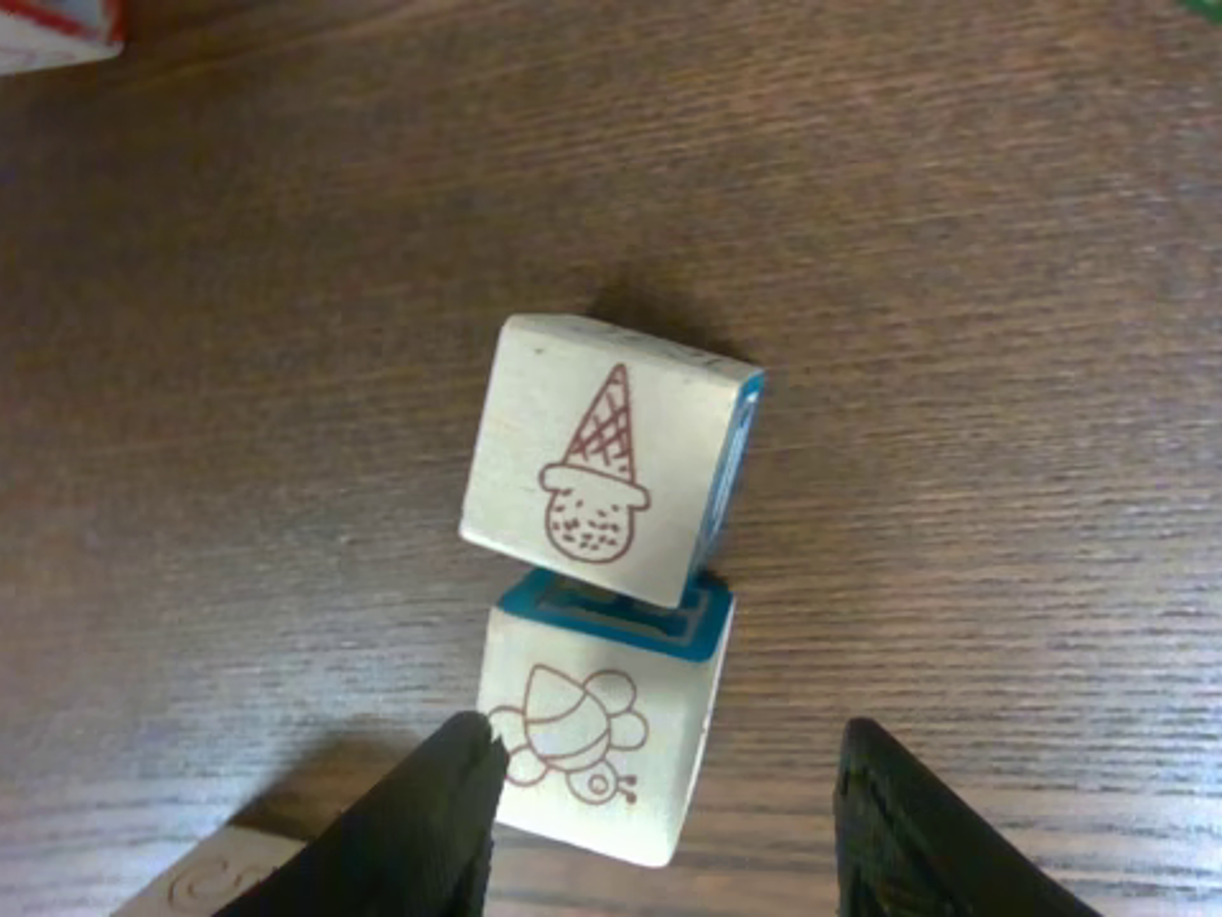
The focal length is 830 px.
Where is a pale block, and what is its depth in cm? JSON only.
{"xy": [602, 666], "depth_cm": 10.6}
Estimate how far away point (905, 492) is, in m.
0.124
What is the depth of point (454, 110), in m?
0.130
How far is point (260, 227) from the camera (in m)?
0.141
